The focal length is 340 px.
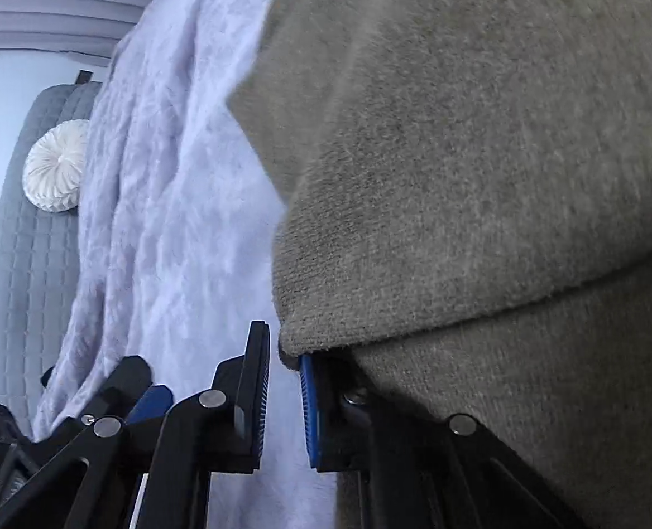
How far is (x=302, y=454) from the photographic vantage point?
4.92 inches

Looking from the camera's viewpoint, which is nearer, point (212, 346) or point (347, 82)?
point (347, 82)

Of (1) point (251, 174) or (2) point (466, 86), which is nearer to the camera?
(2) point (466, 86)

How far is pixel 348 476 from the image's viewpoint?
0.320 feet

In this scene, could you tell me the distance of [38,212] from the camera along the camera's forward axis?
35.22 inches

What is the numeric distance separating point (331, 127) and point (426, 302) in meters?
0.062

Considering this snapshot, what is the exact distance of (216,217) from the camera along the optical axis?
0.668ft

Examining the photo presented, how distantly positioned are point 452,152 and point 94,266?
0.717 metres

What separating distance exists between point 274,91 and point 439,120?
0.295 feet

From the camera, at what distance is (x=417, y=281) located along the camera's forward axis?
0.081m

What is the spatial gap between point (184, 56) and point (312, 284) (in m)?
0.347

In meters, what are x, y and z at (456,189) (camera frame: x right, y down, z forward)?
(0.030, -0.017, 0.074)

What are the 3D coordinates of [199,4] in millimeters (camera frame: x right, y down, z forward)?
(-123, -271, 263)

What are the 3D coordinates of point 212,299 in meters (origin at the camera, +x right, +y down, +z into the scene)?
(-0.069, 0.022, 0.203)

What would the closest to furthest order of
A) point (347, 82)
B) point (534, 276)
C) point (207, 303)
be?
point (534, 276), point (347, 82), point (207, 303)

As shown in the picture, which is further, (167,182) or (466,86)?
(167,182)

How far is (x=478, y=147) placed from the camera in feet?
0.228

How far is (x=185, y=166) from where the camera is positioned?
0.246 metres

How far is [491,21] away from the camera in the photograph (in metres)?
0.062

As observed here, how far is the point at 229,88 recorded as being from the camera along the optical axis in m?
0.193

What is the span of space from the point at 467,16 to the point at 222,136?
17.0 centimetres

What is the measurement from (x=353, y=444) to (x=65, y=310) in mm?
1136

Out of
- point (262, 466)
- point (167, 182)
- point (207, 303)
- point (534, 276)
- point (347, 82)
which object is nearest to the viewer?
point (534, 276)
